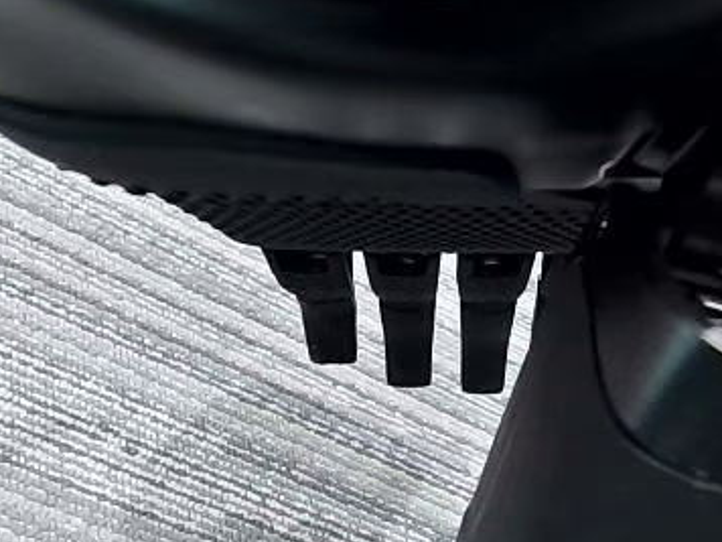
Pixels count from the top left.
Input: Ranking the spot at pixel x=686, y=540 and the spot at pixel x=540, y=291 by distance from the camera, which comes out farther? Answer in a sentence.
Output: Comparing the spot at pixel x=686, y=540 with the spot at pixel x=540, y=291, the object at greater depth is the spot at pixel x=540, y=291.
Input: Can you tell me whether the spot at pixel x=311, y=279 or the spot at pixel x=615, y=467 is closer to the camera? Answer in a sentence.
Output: Of the spot at pixel x=311, y=279 and the spot at pixel x=615, y=467, the camera is closer to the spot at pixel x=615, y=467.
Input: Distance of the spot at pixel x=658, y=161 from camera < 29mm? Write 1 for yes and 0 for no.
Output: 0
